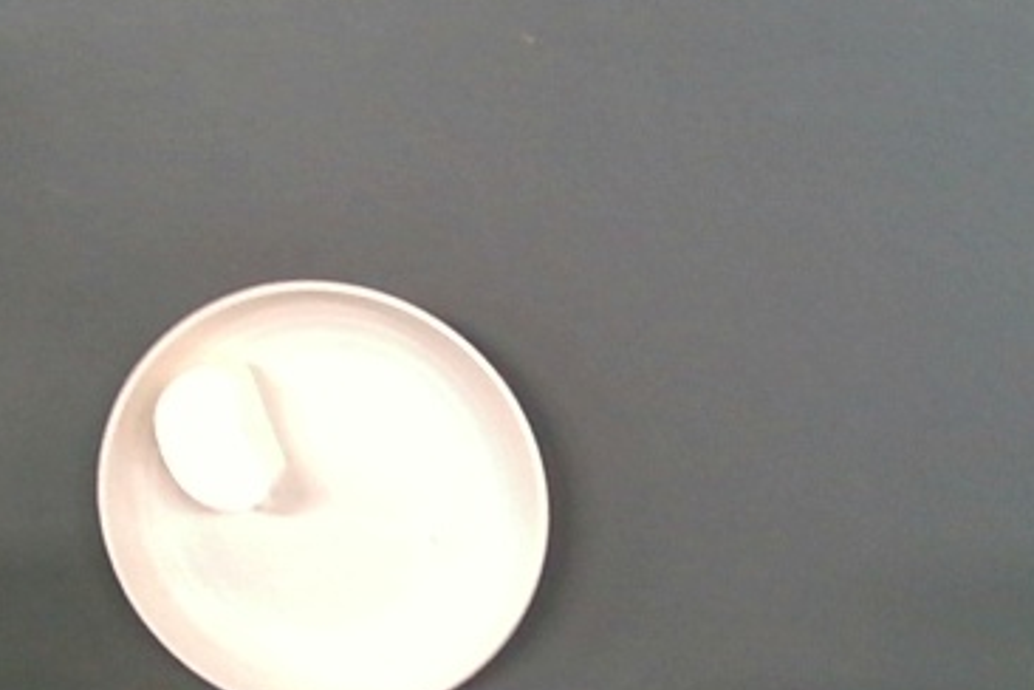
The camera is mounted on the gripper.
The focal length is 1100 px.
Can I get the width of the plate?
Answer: I'd say 19.6cm.
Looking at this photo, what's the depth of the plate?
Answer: It's about 49.3cm away.
